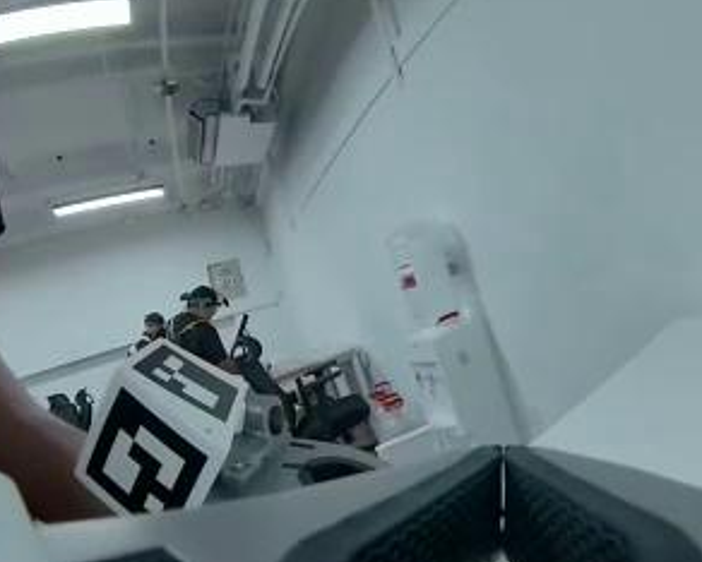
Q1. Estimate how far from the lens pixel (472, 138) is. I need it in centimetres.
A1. The depth is 125 cm.

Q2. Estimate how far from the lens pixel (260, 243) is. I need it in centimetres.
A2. The depth is 483 cm.

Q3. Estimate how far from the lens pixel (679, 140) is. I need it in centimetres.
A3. The depth is 58 cm.

